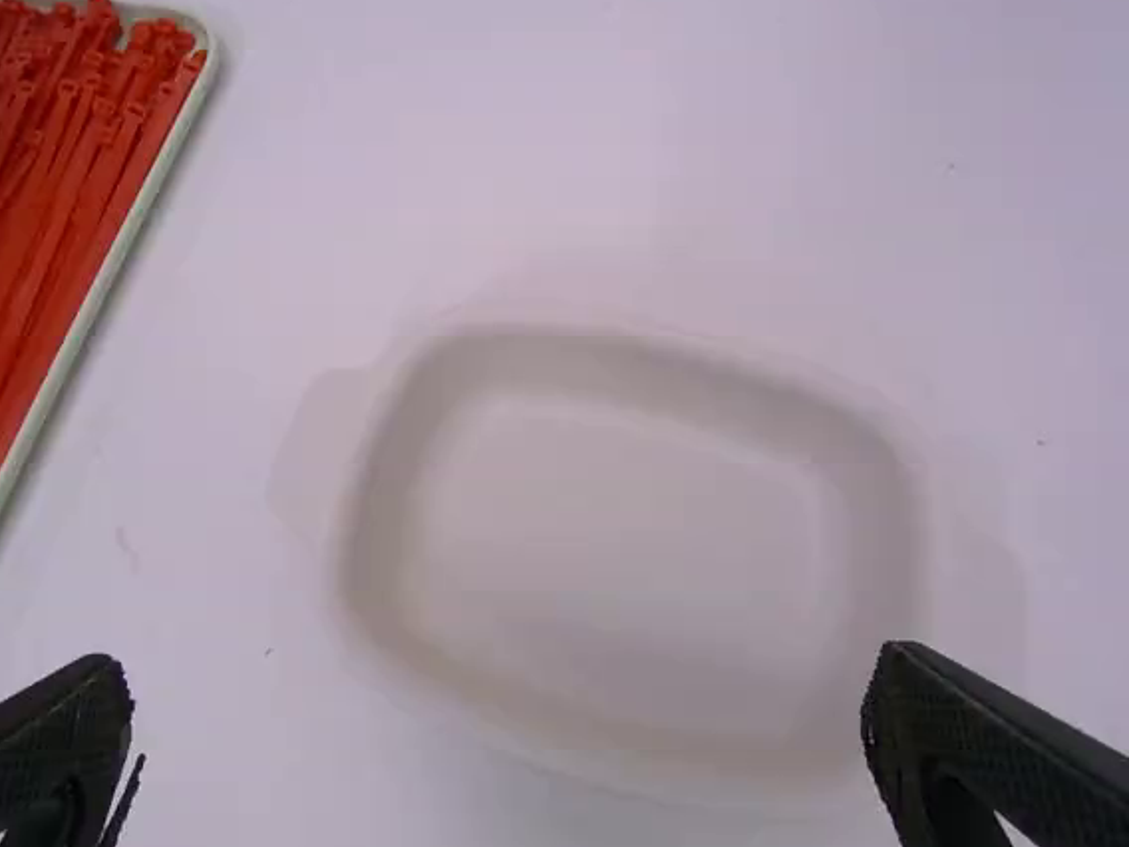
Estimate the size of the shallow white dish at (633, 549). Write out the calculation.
Actual size ≈ 18.1 cm
Edge pixels: (357, 470), (885, 637)
Size in the image = sqrt((885 - 357)^2 + (637 - 470)^2) = 554 px
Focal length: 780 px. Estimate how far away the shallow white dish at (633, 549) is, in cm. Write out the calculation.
Depth = focal length * actual size / size in the image = 780 * 18.1 / 554 = 25.5 cm
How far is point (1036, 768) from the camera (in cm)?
6.6
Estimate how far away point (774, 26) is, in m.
0.373
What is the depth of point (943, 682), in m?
0.080
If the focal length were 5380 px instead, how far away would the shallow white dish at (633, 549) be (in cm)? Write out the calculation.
Depth = focal length * actual size / size in the image = 5380 * 18.1 / 554 = 175.8 cm
